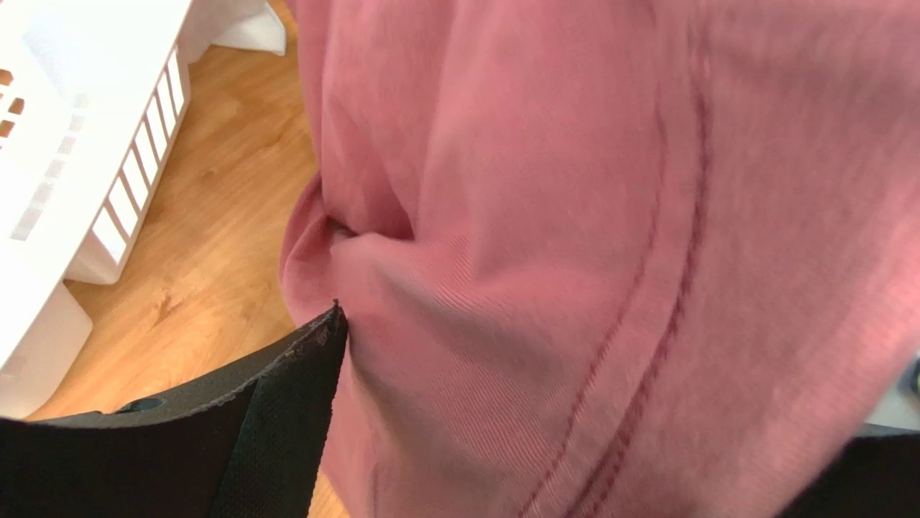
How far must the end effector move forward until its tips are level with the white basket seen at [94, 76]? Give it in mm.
That'd be 129 mm.
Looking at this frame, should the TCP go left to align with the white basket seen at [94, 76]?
yes
